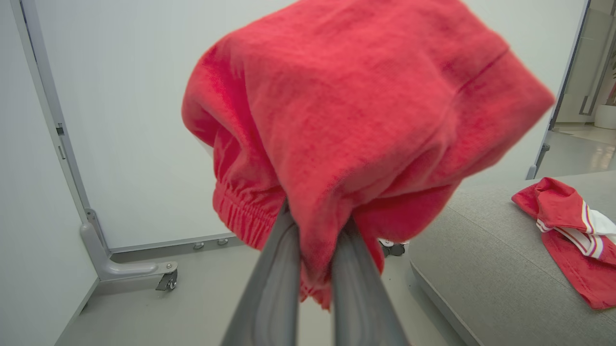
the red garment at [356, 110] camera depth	0.067 m.
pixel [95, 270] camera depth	0.627 m.
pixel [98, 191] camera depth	0.682 m.
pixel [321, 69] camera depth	0.070 m.
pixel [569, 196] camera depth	0.426 m.
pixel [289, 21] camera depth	0.085 m.
